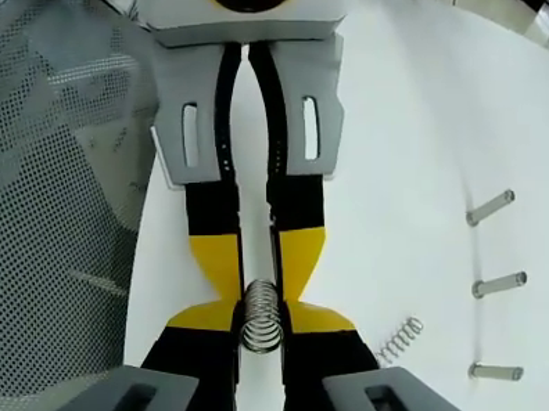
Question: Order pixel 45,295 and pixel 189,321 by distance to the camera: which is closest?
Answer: pixel 189,321

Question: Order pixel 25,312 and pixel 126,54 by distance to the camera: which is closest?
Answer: pixel 25,312

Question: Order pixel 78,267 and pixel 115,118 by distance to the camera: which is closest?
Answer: pixel 78,267

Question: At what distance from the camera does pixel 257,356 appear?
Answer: 190 mm

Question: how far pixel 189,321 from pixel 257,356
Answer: 122 mm

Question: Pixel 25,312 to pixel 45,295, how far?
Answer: 22 mm

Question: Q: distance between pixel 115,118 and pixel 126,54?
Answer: 67 mm

